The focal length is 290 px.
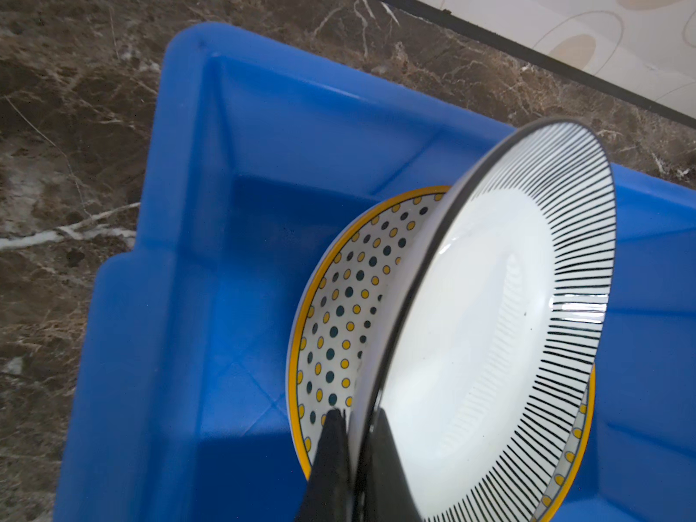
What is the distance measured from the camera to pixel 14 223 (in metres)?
0.156

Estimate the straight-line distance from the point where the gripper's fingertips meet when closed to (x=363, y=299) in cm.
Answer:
6.6

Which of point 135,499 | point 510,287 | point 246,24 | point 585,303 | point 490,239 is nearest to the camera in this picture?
point 135,499

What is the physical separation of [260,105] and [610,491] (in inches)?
15.15

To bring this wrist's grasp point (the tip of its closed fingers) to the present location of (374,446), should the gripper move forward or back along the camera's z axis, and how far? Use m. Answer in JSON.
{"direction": "back", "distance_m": 0.019}

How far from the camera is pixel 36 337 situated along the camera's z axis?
15.5cm

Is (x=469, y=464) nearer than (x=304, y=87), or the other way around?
(x=304, y=87)

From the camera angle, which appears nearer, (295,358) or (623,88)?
(295,358)

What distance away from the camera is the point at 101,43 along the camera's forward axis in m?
0.177

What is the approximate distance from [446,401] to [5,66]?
0.286 meters

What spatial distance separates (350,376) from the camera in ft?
0.479

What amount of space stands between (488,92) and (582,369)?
23.0 cm

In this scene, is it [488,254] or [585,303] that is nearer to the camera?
[488,254]

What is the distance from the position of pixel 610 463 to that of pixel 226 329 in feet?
1.108

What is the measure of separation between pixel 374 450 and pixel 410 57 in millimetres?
272

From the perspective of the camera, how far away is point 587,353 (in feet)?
0.602

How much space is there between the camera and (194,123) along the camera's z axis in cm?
9.7

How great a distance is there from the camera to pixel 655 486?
0.737 ft

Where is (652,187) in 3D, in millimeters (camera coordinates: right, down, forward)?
(184, -42, 173)

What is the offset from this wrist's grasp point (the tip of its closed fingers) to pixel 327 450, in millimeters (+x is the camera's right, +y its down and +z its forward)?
(-6, -6, -19)

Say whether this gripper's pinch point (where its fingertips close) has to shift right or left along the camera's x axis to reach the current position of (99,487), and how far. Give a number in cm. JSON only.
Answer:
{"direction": "left", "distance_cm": 6.8}

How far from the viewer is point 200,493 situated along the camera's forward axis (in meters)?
0.166

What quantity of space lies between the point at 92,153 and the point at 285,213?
4.38 inches

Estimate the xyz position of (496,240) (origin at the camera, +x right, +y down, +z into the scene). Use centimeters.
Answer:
(7.1, -0.9, 13.9)

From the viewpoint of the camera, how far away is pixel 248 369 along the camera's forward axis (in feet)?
0.589

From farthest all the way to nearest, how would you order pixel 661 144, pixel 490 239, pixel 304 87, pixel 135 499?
1. pixel 661 144
2. pixel 490 239
3. pixel 304 87
4. pixel 135 499

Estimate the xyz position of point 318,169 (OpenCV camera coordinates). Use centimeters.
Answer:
(-1.8, -5.1, 17.7)
